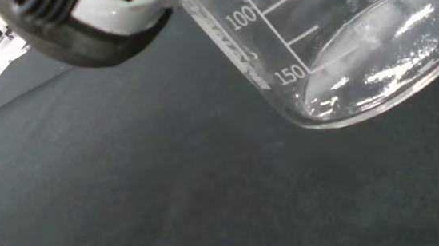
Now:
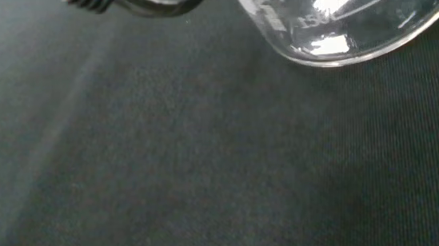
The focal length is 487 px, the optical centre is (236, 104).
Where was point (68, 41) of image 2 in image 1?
[157, 149]
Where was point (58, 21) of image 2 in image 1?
[143, 127]
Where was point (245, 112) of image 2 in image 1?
[352, 242]
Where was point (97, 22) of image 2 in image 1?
[184, 133]
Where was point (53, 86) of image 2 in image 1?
[151, 196]
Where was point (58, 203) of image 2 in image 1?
out of view
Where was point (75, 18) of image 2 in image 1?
[160, 127]
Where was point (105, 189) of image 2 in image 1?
out of view
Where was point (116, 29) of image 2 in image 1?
[204, 141]
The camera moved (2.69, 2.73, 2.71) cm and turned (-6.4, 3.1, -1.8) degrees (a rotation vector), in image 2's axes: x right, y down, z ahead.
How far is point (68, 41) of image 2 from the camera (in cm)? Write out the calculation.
In image 1: (157, 149)
Lens distortion: small
Without the rotation = (157, 149) rotated by (6.4, -3.1, 1.8) degrees = (129, 92)
Shift in x = 129 - 68 = 61 px
Pixels from centre = 129 - 236 = -107 px
Depth = (focal length * move right - pixels from centre * move ahead) / shift = (487 * 2.69 - (-107) * 2.71) / 61 = (1310.03 - (-289.97)) / 61 = 1600 / 61 = 26.2 cm
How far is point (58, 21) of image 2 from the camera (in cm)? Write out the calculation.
In image 1: (143, 127)
Lens distortion: small
Without the rotation = (143, 127) rotated by (6.4, -3.1, 1.8) degrees = (115, 69)
Shift in x = 115 - 58 = 57 px
Pixels from centre = 115 - 236 = -121 px
Depth = (focal length * move right - pixels from centre * move ahead) / shift = (487 * 2.69 - (-121) * 2.71) / 57 = (1310.03 - (-327.91)) / 57 = 1637.94 / 57 = 28.7 cm
